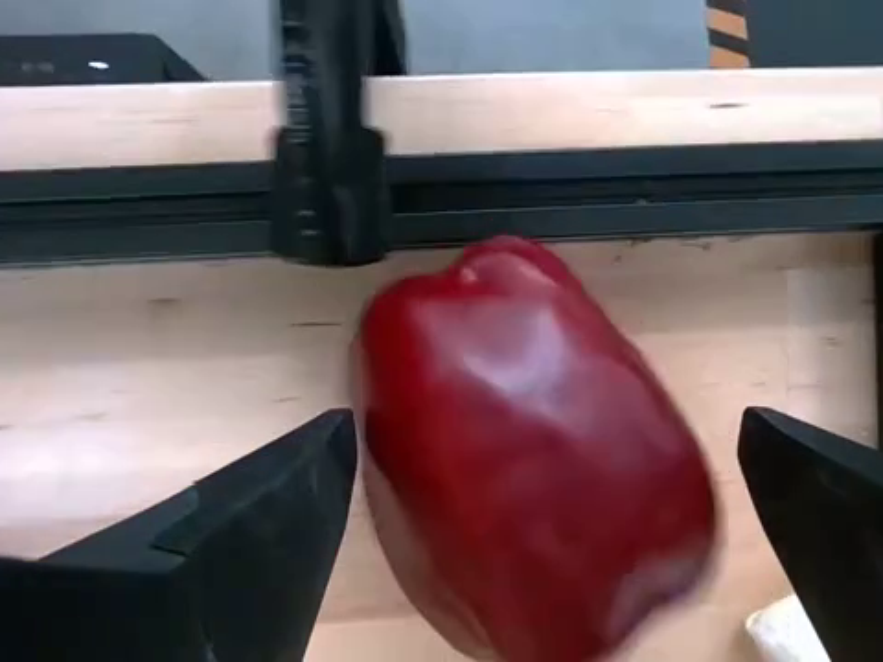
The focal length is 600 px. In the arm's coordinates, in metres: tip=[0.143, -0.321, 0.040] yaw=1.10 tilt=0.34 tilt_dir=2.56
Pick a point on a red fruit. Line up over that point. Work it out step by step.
Red fruit: at (530, 467)
Going straight down, the gripper lands at: (562, 434)
Offset right in the image: about -0.007 m
Offset up in the image: about -0.004 m
Image right, in the arm's axes = (cos(yaw), sin(yaw)) = (cos(1.10), sin(1.10)) = (0.454, 0.891)
Image up, in the arm's axes = (-sin(yaw), cos(yaw)) = (-0.891, 0.454)
Move = offset right * image right + offset up * image up = -0.007 * (0.454, 0.891) + (-0.004) * (-0.891, 0.454) = (0.000, -0.008) m
Target = tip + move = (0.143, -0.321) + (0.000, -0.008) = (0.143, -0.329) m
Length of the move = sqrt(0.000^2 + (-0.008)^2) = 0.008 m
Lined up to begin with (within 0.02 m)? 0.008 < 0.02, so yes
